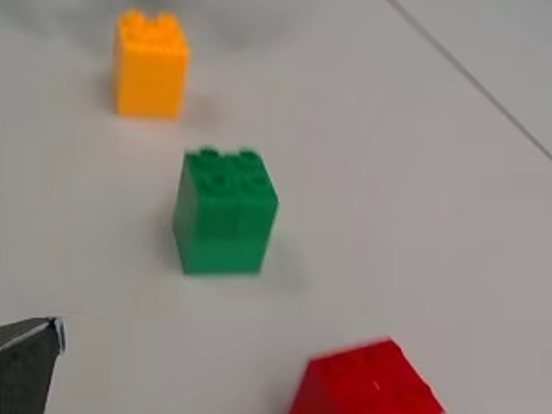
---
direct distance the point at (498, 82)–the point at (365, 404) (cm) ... 34
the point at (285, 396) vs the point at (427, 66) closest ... point at (285, 396)
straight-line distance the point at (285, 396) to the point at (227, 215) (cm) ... 7
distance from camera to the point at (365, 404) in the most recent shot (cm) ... 20
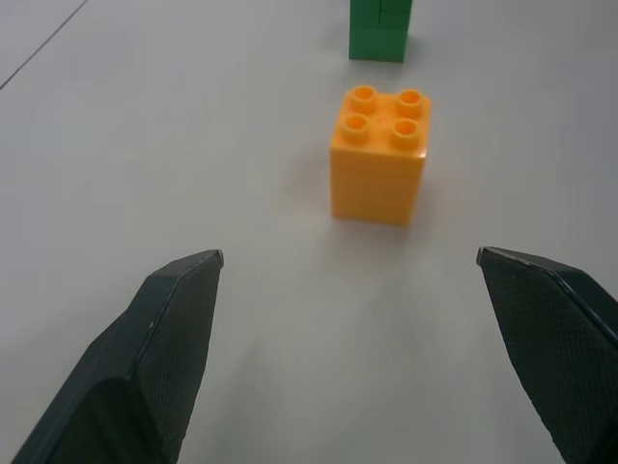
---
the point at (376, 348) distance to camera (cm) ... 12
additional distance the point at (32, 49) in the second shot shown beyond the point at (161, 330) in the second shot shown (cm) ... 19
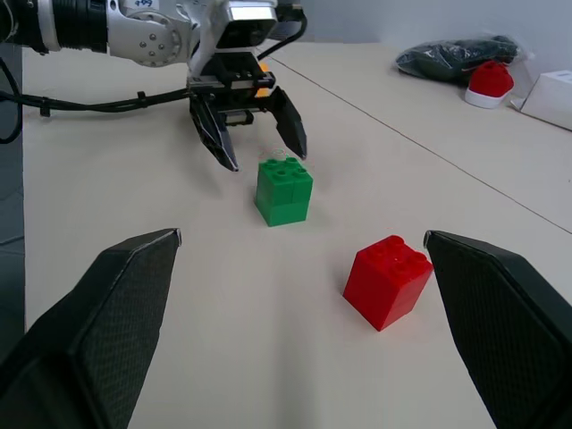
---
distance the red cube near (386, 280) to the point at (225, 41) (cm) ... 20
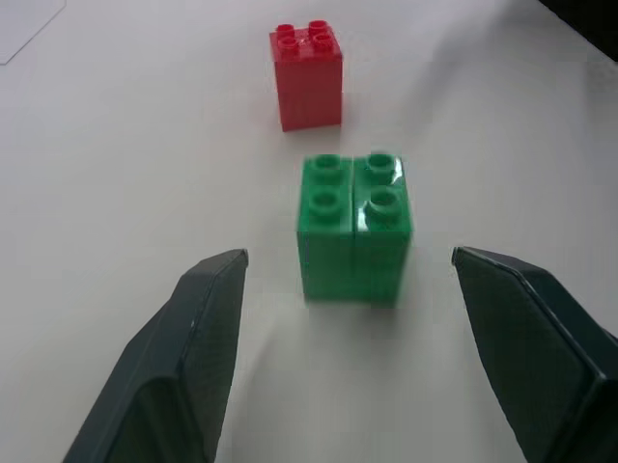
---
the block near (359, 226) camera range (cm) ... 10
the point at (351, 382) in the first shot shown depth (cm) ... 20
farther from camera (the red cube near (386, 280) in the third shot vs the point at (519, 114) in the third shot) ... point at (519, 114) in the third shot
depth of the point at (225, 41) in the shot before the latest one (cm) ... 26
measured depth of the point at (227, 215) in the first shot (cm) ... 26
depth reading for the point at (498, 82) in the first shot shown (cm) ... 48
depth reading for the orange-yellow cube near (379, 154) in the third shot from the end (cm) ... 12
